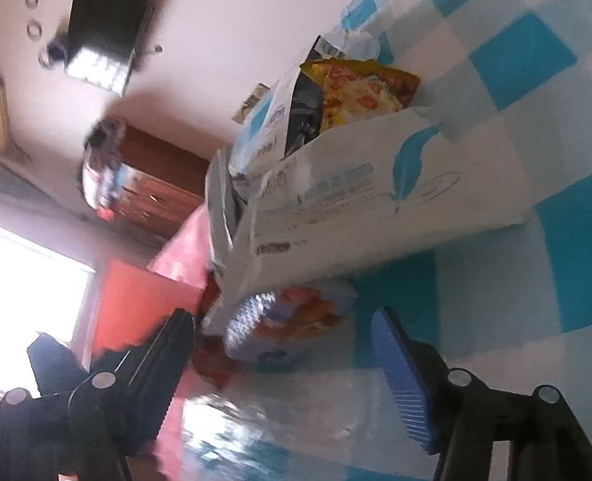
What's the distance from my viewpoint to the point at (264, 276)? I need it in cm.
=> Around 16.0 centimetres.
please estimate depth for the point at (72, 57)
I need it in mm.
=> Around 1303 millimetres.
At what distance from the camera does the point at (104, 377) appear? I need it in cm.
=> Around 7.2 centimetres.
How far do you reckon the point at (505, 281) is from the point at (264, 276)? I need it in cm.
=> Around 11.2 centimetres.
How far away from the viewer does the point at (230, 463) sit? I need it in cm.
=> Around 24.6 centimetres.
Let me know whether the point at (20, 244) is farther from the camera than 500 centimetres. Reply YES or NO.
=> NO.
